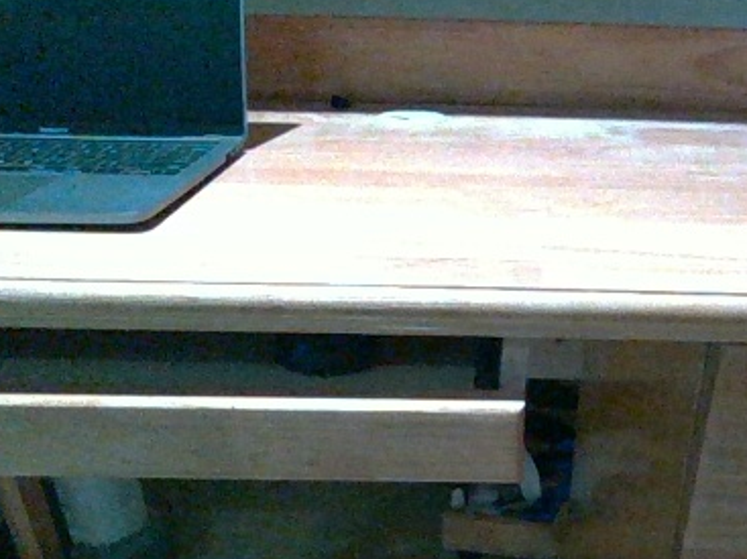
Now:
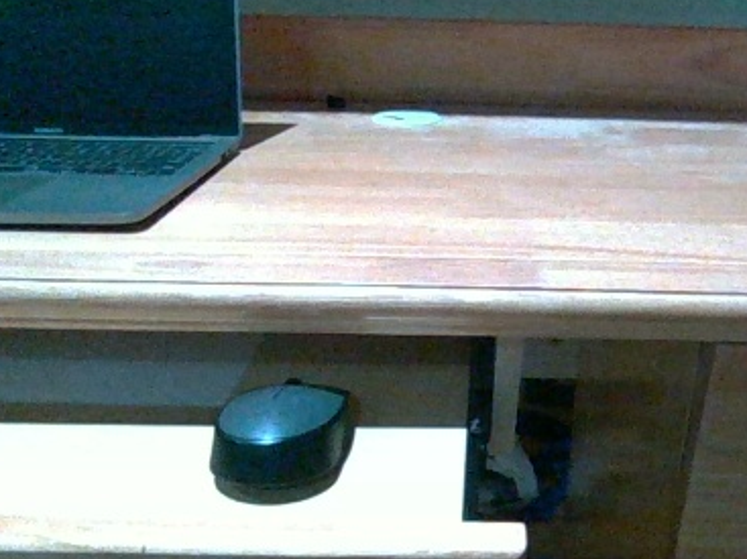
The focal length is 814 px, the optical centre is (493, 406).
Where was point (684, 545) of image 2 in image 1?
[690, 547]
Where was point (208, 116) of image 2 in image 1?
[213, 116]
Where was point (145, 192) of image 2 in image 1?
[150, 192]
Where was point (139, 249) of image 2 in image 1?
[145, 249]
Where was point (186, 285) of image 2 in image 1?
[192, 285]
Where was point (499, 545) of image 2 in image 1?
moved
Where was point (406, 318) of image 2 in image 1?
[412, 318]
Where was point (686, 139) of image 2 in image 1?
[691, 140]
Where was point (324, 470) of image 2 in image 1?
moved
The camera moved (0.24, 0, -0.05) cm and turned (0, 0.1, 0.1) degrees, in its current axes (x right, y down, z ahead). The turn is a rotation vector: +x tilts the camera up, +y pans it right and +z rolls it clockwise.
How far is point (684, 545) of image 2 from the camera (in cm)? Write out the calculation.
Same point in image 1: (690, 547)
Lens distortion: small
With the camera's turn undone = (690, 547) rotated by (0, -0.1, -0.1) degrees = (689, 547)
Disparity in x = 689 − 684 = 5 px, too small to triangulate
Estimated depth ≈ 47.4 cm
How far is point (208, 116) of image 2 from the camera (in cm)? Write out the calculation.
Same point in image 1: (213, 116)
Lens distortion: small
With the camera's turn undone = (213, 116) rotated by (0, -0.1, -0.1) degrees = (211, 116)
Disparity in x = 211 − 208 = 3 px, too small to triangulate
Estimated depth ≈ 63.7 cm
